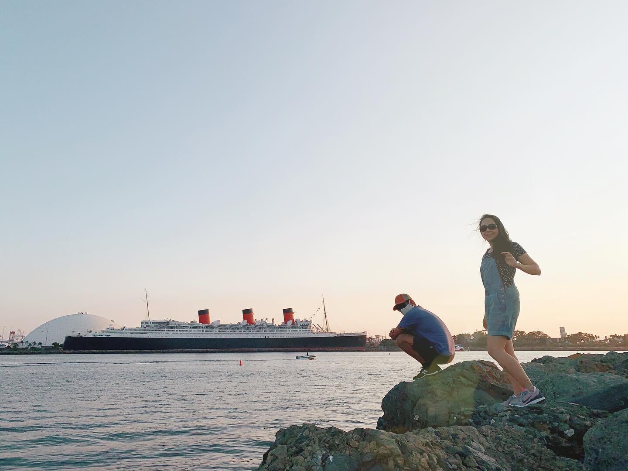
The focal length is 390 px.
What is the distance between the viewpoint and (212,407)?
39.9 ft

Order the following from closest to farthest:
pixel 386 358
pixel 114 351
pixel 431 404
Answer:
pixel 431 404 < pixel 386 358 < pixel 114 351

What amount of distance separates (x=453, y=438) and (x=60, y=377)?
30.0m

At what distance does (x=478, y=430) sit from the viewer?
3141mm

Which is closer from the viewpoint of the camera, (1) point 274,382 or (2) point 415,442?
(2) point 415,442

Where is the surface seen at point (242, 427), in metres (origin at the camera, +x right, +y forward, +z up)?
(-1.68, 9.16, -4.49)

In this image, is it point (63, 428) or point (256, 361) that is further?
point (256, 361)

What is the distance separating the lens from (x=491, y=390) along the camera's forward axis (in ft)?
16.4

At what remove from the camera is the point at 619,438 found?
2377mm

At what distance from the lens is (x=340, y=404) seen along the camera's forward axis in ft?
40.8

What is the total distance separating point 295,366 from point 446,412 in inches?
1276

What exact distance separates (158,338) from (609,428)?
82369mm

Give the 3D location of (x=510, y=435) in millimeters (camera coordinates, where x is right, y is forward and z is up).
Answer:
(1483, 2959, -1513)

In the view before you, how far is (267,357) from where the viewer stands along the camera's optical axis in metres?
56.8

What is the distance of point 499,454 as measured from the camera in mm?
2697

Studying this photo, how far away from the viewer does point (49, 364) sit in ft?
143

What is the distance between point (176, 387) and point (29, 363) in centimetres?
3971

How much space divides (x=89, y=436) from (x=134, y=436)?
1036 millimetres

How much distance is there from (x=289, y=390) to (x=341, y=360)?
111 feet

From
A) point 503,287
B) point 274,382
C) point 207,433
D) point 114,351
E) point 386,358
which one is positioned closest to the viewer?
point 503,287

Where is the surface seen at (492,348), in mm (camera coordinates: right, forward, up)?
(1748, 3848, -1106)

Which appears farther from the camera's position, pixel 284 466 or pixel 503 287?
pixel 503 287

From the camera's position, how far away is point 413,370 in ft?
100
